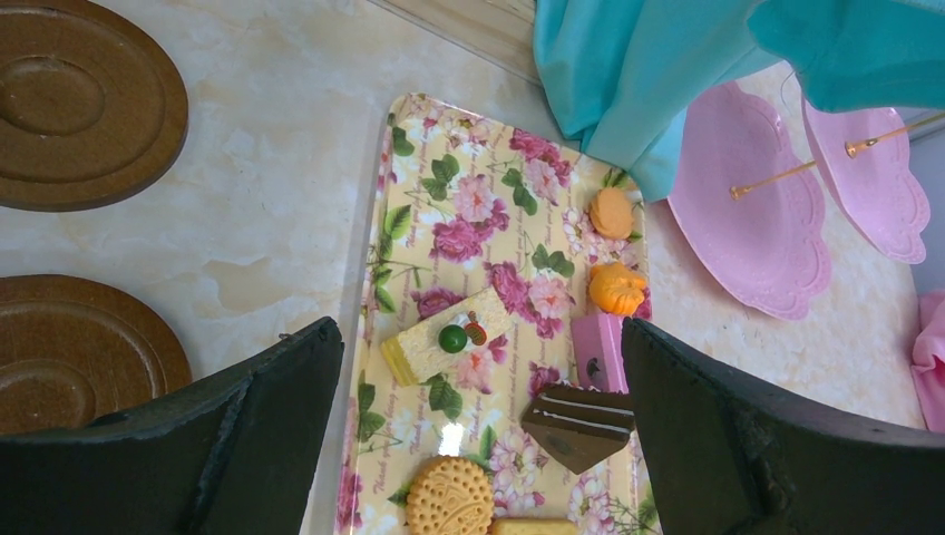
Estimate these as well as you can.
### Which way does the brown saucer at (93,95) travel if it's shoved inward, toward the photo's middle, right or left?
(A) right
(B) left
A

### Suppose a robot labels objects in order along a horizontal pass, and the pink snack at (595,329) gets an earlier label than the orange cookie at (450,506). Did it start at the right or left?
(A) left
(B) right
B

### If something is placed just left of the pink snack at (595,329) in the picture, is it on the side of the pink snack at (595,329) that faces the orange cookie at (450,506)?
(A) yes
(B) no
A

